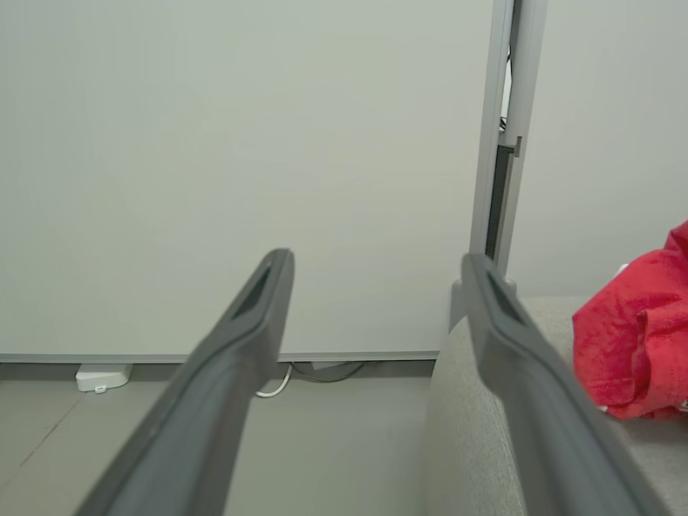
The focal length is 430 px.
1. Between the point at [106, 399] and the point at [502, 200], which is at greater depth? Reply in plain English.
It's the point at [106, 399].
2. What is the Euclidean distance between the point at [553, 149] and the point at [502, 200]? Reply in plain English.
Best guess: 0.117 metres.
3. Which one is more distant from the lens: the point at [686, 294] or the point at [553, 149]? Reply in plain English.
The point at [553, 149] is further away.
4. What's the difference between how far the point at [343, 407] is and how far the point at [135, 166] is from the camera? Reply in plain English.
Estimated 0.111 metres.
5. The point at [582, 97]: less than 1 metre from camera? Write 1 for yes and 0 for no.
1
